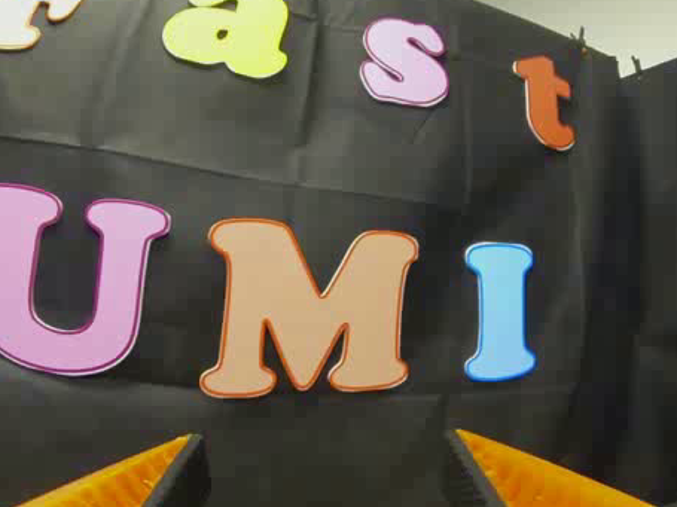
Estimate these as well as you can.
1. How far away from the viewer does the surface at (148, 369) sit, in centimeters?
Roughly 62.7 centimeters from the viewpoint.
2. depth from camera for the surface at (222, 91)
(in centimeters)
About 74.1 centimeters.
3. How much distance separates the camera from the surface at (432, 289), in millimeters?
I'd say 794 millimeters.
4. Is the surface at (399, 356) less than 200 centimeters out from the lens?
Yes.
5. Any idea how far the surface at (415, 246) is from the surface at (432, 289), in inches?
Close to 3.5 inches.
